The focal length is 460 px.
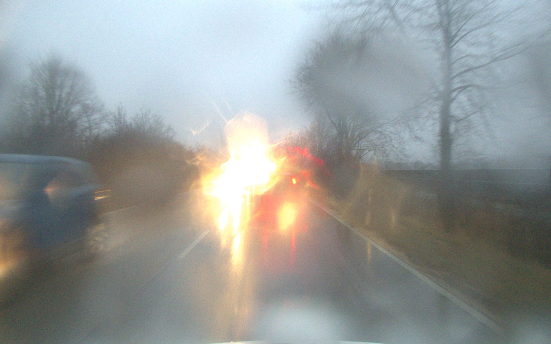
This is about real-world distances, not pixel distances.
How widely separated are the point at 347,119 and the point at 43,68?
63.1 feet

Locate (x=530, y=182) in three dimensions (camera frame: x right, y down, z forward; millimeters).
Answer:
(6583, 329, 12161)

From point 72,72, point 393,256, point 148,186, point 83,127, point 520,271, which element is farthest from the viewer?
point 148,186

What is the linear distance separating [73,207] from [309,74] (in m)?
27.0

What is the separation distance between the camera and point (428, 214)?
1978 cm

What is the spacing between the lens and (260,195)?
18.4 metres

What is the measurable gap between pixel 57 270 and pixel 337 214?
11993 mm

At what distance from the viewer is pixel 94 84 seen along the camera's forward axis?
1191 inches

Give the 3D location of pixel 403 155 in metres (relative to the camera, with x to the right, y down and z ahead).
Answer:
(7.27, -0.78, 27.23)

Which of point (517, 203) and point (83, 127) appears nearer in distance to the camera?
point (517, 203)

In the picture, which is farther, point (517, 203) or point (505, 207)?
point (505, 207)

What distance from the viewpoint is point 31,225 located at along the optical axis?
5520mm

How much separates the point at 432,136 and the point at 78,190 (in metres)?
10.8

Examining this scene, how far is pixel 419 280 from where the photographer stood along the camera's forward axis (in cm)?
672

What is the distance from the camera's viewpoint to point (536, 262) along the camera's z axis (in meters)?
9.71

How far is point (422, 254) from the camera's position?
897cm

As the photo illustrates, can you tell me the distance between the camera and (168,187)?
37950mm

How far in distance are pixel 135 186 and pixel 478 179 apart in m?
22.6

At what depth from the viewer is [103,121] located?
97.7ft

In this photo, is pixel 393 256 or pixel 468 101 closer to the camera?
pixel 393 256

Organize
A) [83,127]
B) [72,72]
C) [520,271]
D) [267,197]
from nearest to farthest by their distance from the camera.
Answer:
[520,271] → [267,197] → [83,127] → [72,72]

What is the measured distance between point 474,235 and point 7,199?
39.2 feet

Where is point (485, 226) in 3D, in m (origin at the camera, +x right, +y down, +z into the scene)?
(5.97, 1.60, 13.47)
